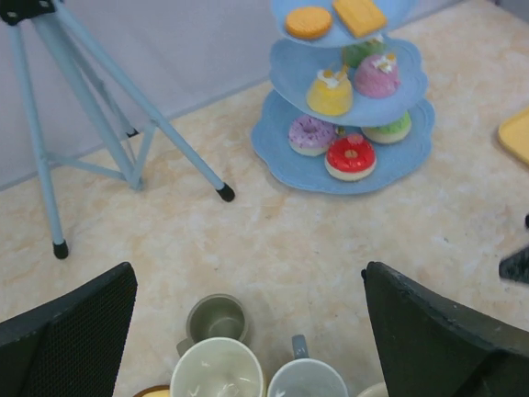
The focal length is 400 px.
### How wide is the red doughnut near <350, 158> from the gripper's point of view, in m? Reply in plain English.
The breadth of the red doughnut near <350, 158> is about 0.066 m.

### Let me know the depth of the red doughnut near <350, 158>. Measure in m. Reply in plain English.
From where the picture was taken, the red doughnut near <350, 158> is about 0.528 m away.

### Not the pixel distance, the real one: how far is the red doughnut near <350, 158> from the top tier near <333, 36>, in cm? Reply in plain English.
The distance of the red doughnut near <350, 158> from the top tier near <333, 36> is about 16.9 cm.

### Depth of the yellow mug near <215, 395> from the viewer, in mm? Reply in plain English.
The yellow mug near <215, 395> lies at roughly 418 mm from the camera.

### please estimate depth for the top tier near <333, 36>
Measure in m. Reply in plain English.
From the viewpoint of this photo, the top tier near <333, 36> is 0.406 m away.

